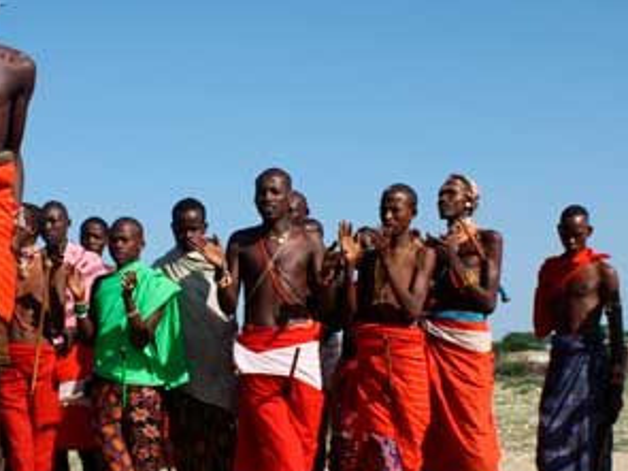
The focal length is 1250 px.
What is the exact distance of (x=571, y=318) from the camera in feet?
26.8

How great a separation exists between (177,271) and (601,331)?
2799 mm

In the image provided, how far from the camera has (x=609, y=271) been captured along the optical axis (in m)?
8.11

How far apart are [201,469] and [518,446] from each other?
8.38 meters

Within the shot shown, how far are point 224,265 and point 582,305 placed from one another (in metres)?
2.52

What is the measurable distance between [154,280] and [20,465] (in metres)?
1.31

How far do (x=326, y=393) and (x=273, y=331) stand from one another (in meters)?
1.45

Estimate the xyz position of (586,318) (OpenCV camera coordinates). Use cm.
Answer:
(173, 53, 814)

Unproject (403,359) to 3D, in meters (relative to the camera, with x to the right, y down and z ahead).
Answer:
(0.51, 0.71, 7.19)

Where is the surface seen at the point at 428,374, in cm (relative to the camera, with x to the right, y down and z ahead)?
(70, 85, 770)

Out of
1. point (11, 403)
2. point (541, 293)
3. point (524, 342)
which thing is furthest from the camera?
point (524, 342)

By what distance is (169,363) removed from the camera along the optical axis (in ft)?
23.9

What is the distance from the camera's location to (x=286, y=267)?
7.02 metres

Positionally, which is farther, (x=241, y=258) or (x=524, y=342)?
(x=524, y=342)

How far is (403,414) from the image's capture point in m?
7.15

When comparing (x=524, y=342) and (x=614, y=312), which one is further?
(x=524, y=342)

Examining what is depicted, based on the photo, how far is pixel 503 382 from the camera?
117ft

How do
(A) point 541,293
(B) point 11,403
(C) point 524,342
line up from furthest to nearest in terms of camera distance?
1. (C) point 524,342
2. (A) point 541,293
3. (B) point 11,403

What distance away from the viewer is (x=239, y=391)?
280 inches

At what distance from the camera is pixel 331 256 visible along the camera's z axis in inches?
270

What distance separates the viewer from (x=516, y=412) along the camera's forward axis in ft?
72.6

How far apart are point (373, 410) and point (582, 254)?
6.43ft

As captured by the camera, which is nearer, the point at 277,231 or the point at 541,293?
the point at 277,231
